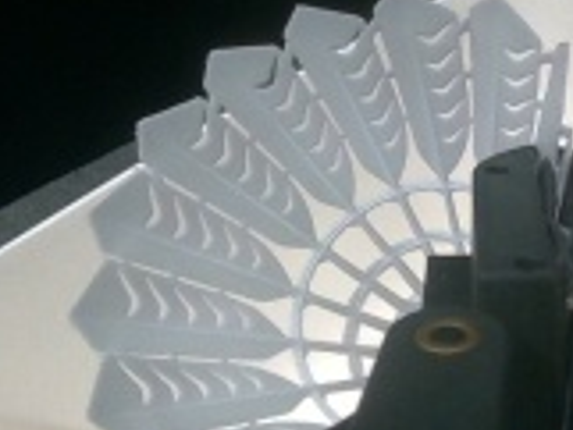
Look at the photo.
Estimate the camera's range to the spot at pixel (165, 321).
(a) 88 millimetres (b) 337 millimetres (c) 172 millimetres
Answer: c
Compute the depth of the spot at pixel (211, 165) in camera coordinates.
(a) 175 millimetres (b) 102 millimetres (c) 515 millimetres (d) 301 millimetres
Answer: a
Camera-to-spot at pixel (8, 108) range?
(a) 1875 millimetres (b) 1291 millimetres (c) 889 millimetres (d) 612 millimetres
Answer: b
Pick the farther one: the spot at pixel (524, 307) or the spot at pixel (201, 5).
(a) the spot at pixel (524, 307) (b) the spot at pixel (201, 5)
Answer: b
In the actual world, the spot at pixel (471, 364) is how far from the spot at pixel (165, 321)?
(a) 111 millimetres (b) 72 millimetres
Answer: a
What's the distance from my viewpoint to the spot at pixel (471, 364)?
(a) 100 millimetres (b) 68 millimetres (c) 146 millimetres
Answer: b
